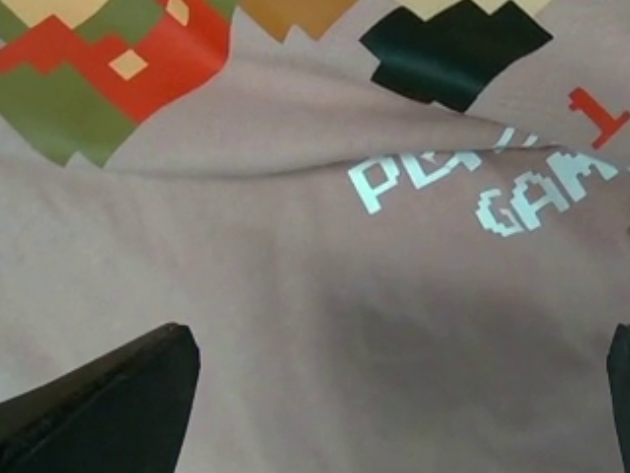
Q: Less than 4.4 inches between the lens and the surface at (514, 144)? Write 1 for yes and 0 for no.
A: 0
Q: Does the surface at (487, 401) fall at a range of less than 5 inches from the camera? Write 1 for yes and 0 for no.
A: 0
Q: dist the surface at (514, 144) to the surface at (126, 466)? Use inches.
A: 4.2
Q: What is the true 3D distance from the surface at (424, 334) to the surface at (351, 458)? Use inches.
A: 1.8
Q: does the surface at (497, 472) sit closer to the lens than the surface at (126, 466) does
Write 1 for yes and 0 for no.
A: 0
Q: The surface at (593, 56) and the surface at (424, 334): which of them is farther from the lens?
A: surface at (424, 334)
